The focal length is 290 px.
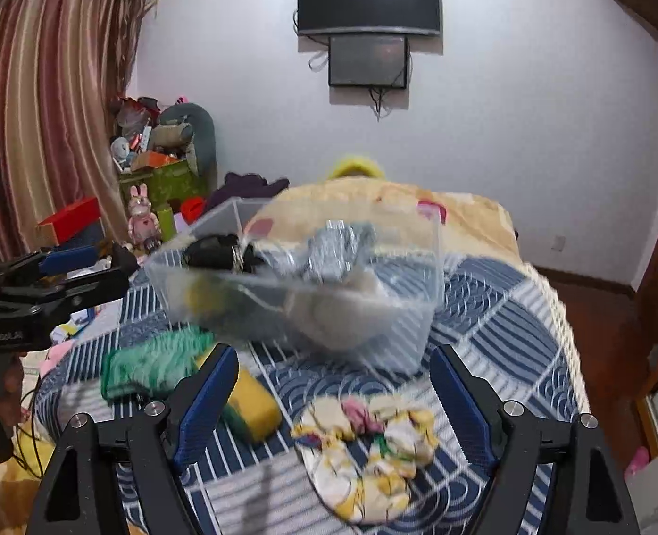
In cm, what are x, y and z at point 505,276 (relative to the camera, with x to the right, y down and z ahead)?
(18.4, 0.8, 26.5)

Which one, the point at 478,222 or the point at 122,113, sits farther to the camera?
the point at 122,113

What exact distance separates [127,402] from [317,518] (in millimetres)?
182

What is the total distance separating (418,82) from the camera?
1203mm

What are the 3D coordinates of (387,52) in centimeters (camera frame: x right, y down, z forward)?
(27.6, -103.9, 110.4)

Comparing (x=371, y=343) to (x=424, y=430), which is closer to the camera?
(x=424, y=430)

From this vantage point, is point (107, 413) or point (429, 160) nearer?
point (107, 413)

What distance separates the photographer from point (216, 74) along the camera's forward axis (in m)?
1.409

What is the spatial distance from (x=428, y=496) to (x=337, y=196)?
2.419ft

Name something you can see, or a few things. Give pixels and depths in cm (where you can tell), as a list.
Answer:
- bed [505,320]: 21.6 cm
- clear plastic bin [302,293]
- crumpled floral cloth [368,448]: 15.4 cm
- striped curtain [47,98]
- yellow sponge-like block [250,403]: 15.7 cm
- wall-mounted television [368,5]

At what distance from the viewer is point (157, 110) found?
150.8 centimetres

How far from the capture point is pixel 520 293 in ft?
0.784

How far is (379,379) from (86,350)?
1.042 ft

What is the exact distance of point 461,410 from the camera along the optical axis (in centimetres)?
7.8

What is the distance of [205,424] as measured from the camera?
7.5 centimetres

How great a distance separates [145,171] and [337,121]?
1.081 m

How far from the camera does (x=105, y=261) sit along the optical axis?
863 millimetres

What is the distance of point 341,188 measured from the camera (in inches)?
32.16
